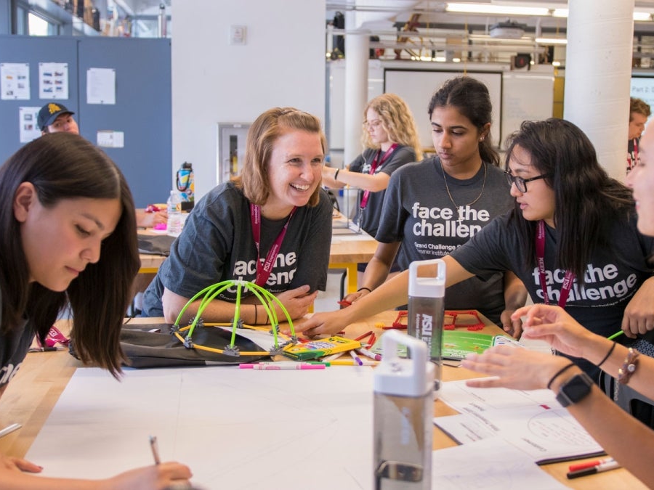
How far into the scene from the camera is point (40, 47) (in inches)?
261

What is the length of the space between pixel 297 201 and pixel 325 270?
0.32 metres

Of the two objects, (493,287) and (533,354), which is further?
(493,287)

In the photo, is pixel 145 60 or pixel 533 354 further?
pixel 145 60

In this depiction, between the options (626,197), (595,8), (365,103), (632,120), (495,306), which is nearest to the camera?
(626,197)

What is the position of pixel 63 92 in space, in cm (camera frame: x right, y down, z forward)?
(-234, -136, 671)

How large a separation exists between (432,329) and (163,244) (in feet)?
8.28

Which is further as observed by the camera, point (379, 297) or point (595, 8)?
point (595, 8)

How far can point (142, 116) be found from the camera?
681cm

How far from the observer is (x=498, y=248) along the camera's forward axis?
7.54 feet

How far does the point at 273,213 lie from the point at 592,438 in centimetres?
133

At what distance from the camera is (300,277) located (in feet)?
8.25

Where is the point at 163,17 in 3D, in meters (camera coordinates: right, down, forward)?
(-1.71, -2.39, 7.89)

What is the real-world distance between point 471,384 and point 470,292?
1.45 meters

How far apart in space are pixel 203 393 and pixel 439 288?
1.90 ft

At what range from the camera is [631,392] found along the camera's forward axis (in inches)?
69.6

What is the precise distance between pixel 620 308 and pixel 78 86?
18.9 ft

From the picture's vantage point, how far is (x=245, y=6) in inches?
246

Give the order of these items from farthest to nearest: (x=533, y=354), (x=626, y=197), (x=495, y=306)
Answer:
(x=495, y=306) → (x=626, y=197) → (x=533, y=354)

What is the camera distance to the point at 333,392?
167 cm

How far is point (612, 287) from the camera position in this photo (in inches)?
83.2

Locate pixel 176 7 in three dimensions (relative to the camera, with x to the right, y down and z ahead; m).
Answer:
(-1.24, -1.97, 6.20)

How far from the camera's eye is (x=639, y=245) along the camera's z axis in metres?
2.10
